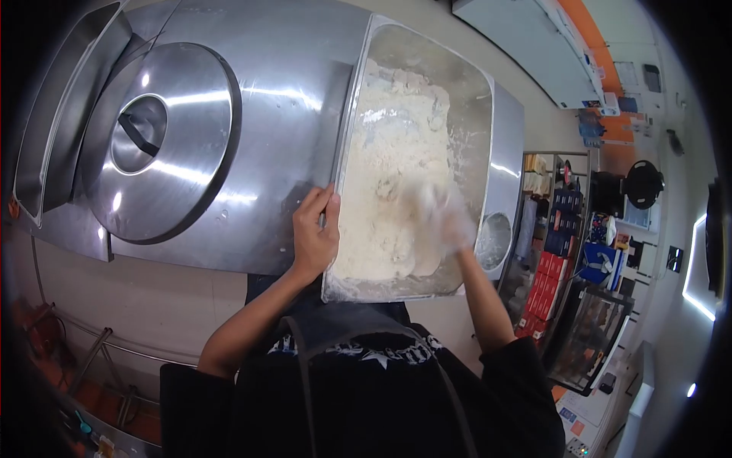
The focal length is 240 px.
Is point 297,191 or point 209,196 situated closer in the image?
point 209,196

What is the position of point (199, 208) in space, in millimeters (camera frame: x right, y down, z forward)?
(-317, -56, 365)

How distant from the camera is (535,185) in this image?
1.619 meters

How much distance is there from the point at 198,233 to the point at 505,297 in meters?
2.770

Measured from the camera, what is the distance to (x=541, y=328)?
148.5 centimetres

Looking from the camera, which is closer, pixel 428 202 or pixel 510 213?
pixel 428 202

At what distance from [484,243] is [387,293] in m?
0.441

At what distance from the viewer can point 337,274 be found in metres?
0.440

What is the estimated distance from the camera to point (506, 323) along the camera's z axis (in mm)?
367

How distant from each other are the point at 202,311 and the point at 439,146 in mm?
1534

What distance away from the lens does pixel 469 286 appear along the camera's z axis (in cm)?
41.4

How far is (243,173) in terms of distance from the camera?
40.3 cm

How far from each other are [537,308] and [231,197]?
212.9 cm

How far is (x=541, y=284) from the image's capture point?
1.537 m

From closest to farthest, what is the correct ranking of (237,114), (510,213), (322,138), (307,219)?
1. (307,219)
2. (237,114)
3. (322,138)
4. (510,213)

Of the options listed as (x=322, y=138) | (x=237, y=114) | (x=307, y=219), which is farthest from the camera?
(x=322, y=138)

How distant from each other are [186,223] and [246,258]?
14.8 centimetres

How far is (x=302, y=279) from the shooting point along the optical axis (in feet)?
1.064

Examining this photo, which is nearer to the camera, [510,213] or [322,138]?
[322,138]

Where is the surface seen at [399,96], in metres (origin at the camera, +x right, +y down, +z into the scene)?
(0.077, -0.328, 0.477)

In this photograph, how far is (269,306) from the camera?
1.028 ft

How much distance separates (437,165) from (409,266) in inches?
10.06

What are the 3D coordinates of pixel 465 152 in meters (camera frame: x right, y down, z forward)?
(0.233, -0.199, 0.491)
